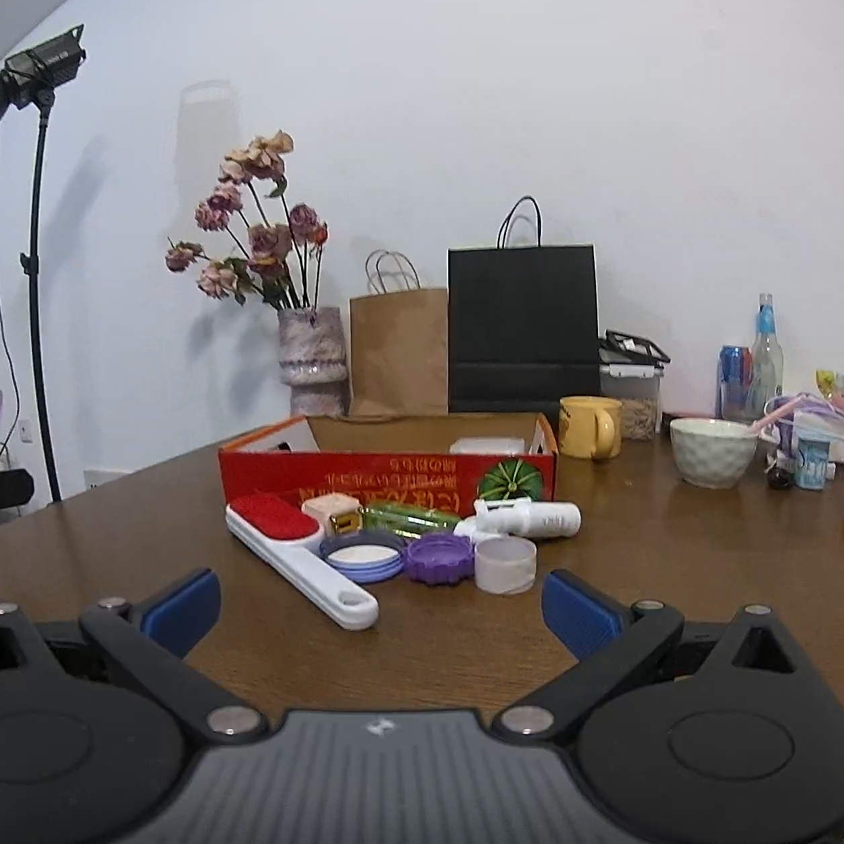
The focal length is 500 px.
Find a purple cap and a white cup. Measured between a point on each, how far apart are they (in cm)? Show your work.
Purple cap: pixel (439, 558), depth ≈ 34.6 cm
White cup: pixel (507, 565), depth ≈ 32.2 cm
Gap across the image ≈ 4.3 cm
Depth gap = 34.6 − 32.2 = 2.4 cm
Straight-line distance = √(gap across the image² + depth gap²) = √(4.3² + 2.4²) = 4.9 cm
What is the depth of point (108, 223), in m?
1.161
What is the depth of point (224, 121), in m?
0.974
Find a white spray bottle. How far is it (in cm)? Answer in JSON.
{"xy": [526, 519], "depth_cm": 37.8}
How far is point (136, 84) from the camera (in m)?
1.030
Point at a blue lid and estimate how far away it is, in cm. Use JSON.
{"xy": [361, 556], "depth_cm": 37.2}
